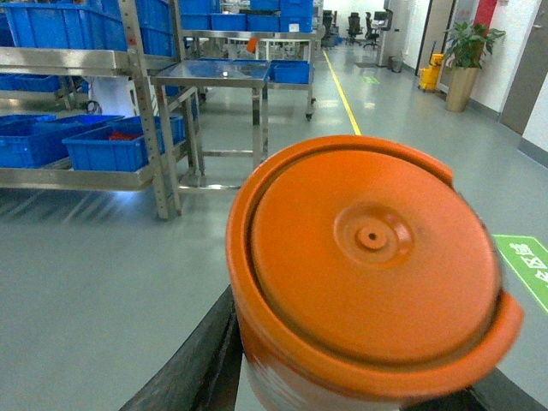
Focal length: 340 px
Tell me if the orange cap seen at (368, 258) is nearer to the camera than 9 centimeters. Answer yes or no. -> yes
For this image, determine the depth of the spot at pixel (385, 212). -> 6.5 centimeters
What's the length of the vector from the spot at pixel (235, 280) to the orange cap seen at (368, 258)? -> 2.5 centimeters
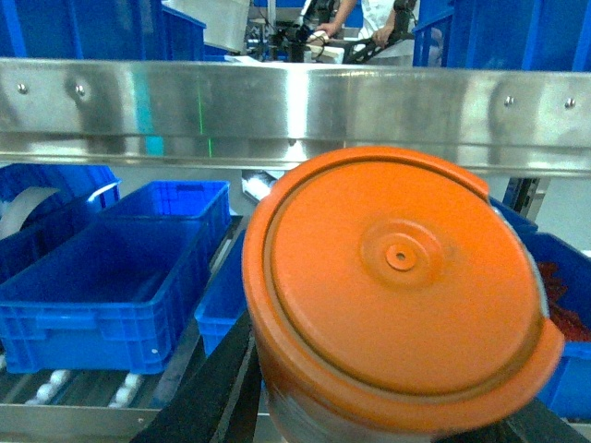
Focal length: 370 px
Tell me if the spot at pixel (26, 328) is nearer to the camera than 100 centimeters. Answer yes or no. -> yes
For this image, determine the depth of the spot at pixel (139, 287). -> 100.8 centimeters
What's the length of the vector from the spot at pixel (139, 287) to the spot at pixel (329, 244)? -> 105.7 centimeters
